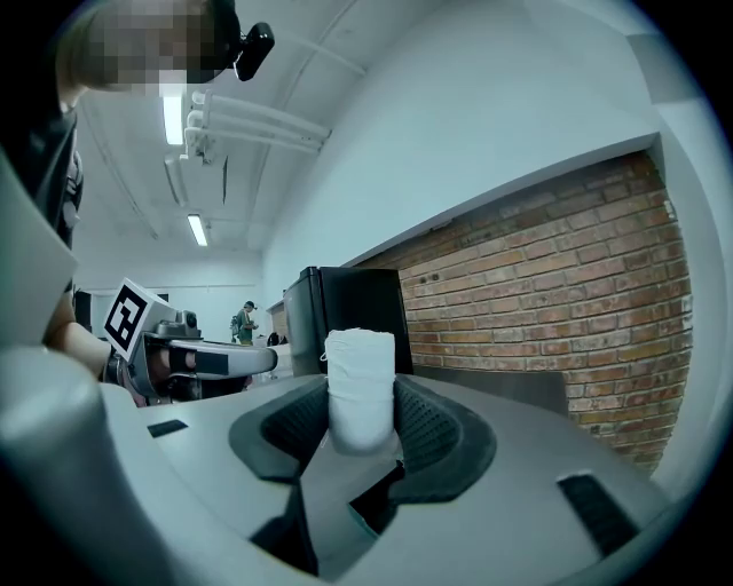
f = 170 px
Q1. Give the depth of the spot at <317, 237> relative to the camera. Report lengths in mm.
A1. 1494 millimeters

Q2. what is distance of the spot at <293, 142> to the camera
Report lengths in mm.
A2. 1414 millimeters

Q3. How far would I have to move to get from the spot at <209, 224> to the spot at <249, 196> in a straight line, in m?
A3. 1.175 meters

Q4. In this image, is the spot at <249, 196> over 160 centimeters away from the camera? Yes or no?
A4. yes

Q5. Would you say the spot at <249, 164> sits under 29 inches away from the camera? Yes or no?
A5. no

